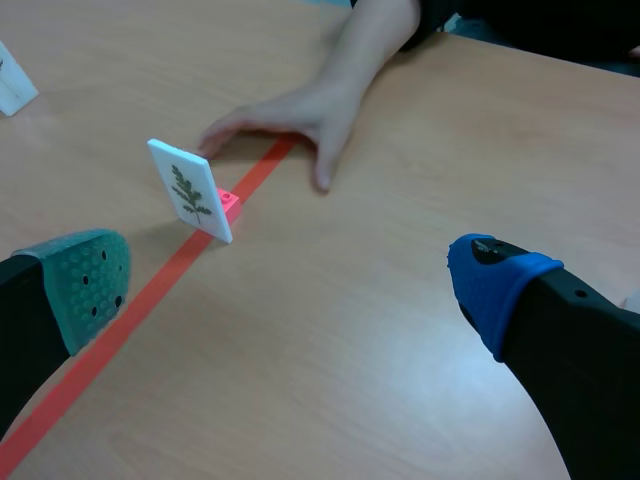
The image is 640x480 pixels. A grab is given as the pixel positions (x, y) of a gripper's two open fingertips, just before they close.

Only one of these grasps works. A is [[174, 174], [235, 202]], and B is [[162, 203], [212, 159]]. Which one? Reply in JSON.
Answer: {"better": "B", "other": "finger_hits_object"}

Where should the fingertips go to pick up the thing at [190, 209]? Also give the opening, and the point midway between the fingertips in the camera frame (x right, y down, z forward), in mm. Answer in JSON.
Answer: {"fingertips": [[152, 166], [224, 196]], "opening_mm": 73, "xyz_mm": [-108, -44, 303]}

